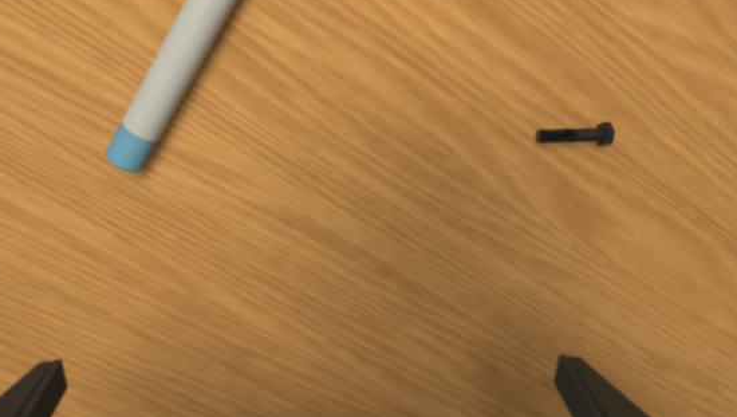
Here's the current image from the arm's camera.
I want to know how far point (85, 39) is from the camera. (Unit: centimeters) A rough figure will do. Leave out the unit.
19
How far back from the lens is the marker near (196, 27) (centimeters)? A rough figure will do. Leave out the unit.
18
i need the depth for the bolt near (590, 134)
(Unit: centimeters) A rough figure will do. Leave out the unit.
21
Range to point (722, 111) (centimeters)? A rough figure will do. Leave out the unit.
22
